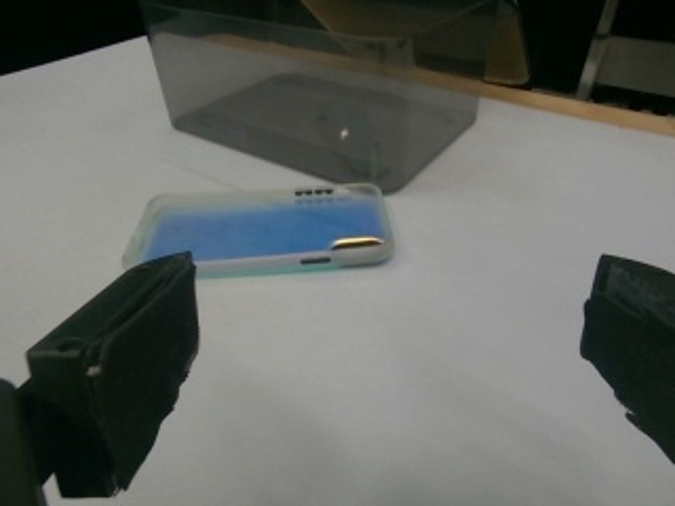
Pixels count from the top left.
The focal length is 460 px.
Input: What is the distance between the camera and the spot at [574, 26]?
(a) 2931 mm
(b) 725 mm
(c) 1458 mm
Output: (c)
Input: What is the distance between the camera and the spot at [298, 471]?
(a) 166 mm
(b) 104 mm
Output: (a)
Input: What is the distance between the camera and the spot at [517, 157]?
(a) 543 mm
(b) 342 mm
(c) 216 mm
Output: (b)
